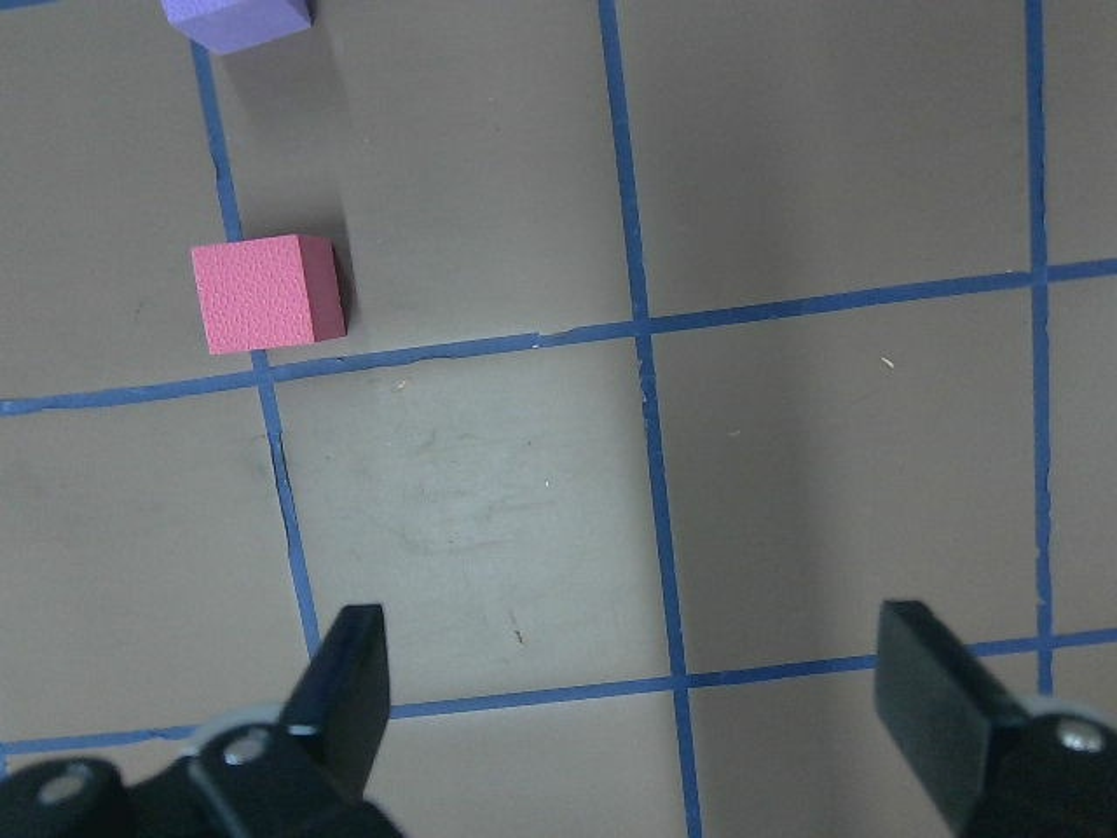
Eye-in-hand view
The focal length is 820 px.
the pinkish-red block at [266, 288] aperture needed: 3.1 inches
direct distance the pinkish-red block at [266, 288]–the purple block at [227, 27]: 5.6 inches
